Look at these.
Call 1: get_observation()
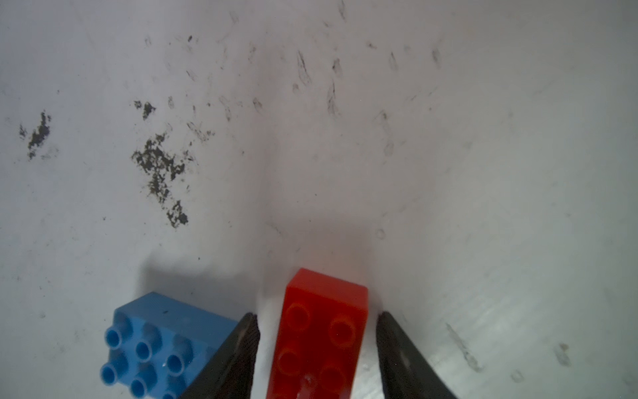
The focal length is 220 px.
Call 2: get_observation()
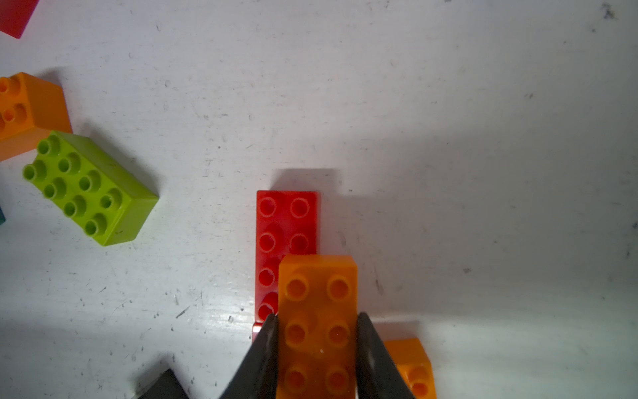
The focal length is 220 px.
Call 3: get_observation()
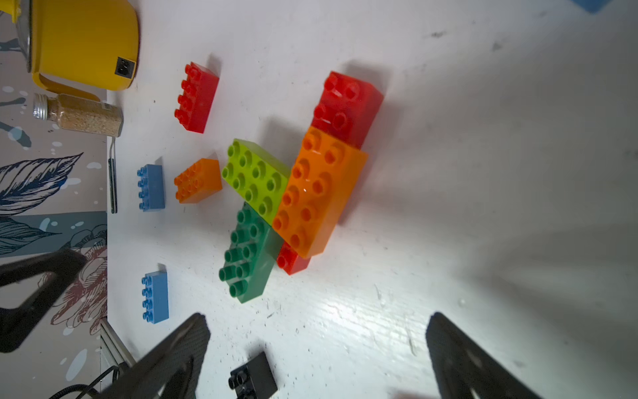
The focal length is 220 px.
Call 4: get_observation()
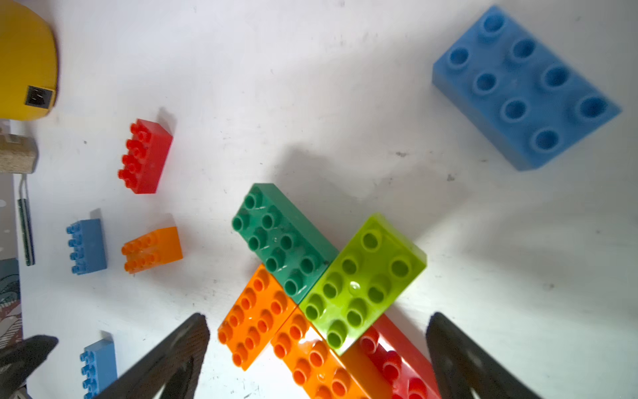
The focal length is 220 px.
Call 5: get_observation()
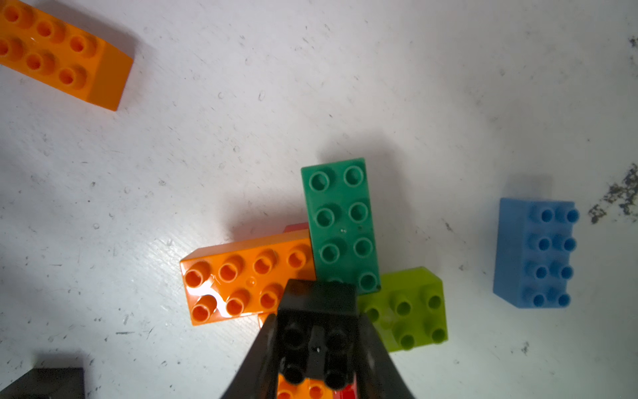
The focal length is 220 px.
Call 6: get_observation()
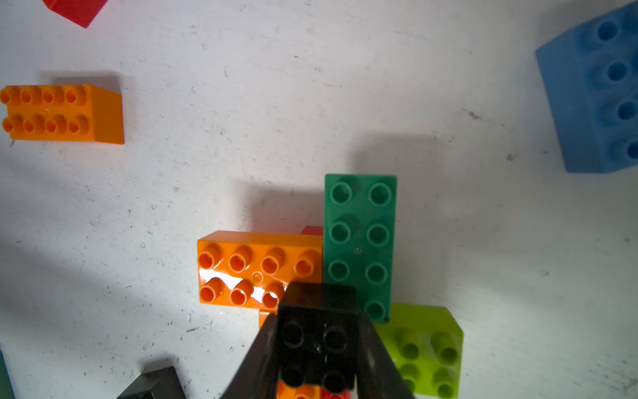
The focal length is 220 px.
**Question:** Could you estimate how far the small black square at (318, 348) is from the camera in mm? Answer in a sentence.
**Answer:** Along the camera's viewing axis, the small black square at (318, 348) is 84 mm out.

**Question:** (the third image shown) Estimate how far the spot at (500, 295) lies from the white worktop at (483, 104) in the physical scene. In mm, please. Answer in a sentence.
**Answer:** Measured point to point, the white worktop at (483, 104) and the spot at (500, 295) are 85 mm apart.

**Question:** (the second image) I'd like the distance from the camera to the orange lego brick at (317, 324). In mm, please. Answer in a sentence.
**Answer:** The orange lego brick at (317, 324) lies at roughly 87 mm from the camera.

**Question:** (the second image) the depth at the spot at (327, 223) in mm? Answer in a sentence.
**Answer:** The depth of the spot at (327, 223) is 130 mm.

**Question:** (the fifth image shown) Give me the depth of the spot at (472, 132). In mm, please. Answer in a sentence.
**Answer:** The range from the camera to the spot at (472, 132) is 149 mm.

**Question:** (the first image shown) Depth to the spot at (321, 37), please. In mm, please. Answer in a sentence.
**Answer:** From the lens, the spot at (321, 37) is about 100 mm away.

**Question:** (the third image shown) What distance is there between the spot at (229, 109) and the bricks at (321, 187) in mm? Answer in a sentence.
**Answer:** The distance from the spot at (229, 109) to the bricks at (321, 187) is 171 mm.

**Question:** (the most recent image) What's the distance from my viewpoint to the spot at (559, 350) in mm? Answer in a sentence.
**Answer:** Measured from the camera, the spot at (559, 350) is 130 mm away.

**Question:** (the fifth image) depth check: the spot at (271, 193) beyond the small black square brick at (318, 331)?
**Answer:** Yes.

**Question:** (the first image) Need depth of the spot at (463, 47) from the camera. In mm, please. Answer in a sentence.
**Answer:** The camera sees the spot at (463, 47) at a depth of 89 mm.

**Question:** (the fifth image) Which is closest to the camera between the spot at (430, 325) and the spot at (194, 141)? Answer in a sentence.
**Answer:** Comparing the spot at (430, 325) with the spot at (194, 141), the nearer to the camera is the spot at (430, 325).

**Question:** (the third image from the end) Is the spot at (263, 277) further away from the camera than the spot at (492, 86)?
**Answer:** Yes.

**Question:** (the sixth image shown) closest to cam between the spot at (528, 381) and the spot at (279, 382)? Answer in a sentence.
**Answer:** Of the spot at (279, 382) and the spot at (528, 381), the one nearer the lens is the spot at (279, 382).

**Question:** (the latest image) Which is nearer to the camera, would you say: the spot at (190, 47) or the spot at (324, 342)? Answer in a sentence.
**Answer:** Of the spot at (190, 47) and the spot at (324, 342), the one in front from the camera's view is the spot at (324, 342).

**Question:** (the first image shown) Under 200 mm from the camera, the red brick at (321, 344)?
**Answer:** Yes.

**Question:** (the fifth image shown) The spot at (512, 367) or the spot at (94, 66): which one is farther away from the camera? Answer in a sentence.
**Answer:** Between the spot at (512, 367) and the spot at (94, 66), the more distant from the lens is the spot at (512, 367).

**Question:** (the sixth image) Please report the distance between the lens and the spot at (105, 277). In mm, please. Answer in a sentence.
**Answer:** The spot at (105, 277) lies at roughly 168 mm from the camera.

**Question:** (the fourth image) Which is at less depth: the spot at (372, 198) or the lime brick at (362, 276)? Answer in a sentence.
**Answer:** Between the spot at (372, 198) and the lime brick at (362, 276), the one that comes first in depth is the lime brick at (362, 276).

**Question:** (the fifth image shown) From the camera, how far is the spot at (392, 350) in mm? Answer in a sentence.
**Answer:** The image puts the spot at (392, 350) at a depth of 114 mm.

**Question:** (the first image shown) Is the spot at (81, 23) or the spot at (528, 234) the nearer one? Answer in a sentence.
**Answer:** Of the spot at (81, 23) and the spot at (528, 234), the shallower in depth is the spot at (528, 234).

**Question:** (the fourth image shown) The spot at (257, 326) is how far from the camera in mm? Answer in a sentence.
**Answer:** The camera sees the spot at (257, 326) at a depth of 133 mm.

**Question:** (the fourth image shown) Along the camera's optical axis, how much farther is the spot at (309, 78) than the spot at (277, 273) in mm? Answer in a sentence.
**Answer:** The depth of the spot at (309, 78) exceeds that of the spot at (277, 273) by 28 mm.

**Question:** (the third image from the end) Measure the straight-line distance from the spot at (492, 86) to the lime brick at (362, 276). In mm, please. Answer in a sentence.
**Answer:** The spot at (492, 86) and the lime brick at (362, 276) are 98 mm apart.

